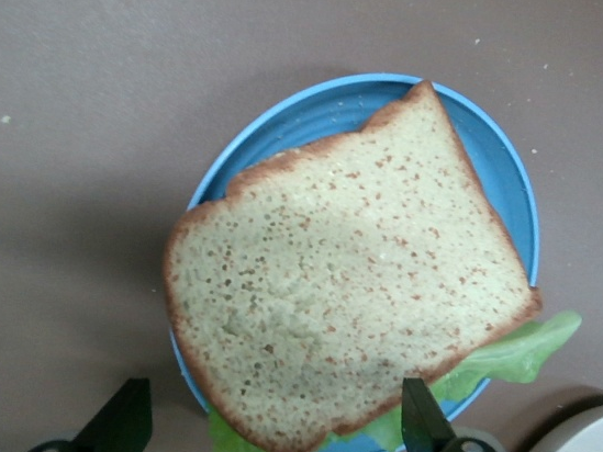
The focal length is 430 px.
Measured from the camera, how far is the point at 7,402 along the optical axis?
0.188 m

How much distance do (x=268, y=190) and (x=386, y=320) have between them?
2.99 inches

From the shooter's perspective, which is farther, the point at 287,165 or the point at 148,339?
the point at 148,339

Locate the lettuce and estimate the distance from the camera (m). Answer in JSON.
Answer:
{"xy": [521, 353], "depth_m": 0.201}

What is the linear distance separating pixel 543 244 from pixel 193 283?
225 mm

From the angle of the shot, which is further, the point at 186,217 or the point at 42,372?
the point at 42,372

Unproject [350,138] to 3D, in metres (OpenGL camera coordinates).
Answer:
(0.020, 0.036, -0.175)

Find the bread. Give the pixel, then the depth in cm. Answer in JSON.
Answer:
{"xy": [350, 277], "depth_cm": 18.0}

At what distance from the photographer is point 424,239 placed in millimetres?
185

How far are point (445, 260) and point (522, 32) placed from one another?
0.475 feet

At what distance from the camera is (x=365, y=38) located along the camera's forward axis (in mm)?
206

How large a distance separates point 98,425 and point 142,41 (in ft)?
0.476

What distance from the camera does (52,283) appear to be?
184mm

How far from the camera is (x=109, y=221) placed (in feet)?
0.613

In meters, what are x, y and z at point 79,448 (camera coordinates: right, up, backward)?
(-0.058, -0.058, -0.111)

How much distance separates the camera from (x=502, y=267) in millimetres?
191

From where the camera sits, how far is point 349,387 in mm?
184

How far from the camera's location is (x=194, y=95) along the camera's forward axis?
0.615ft
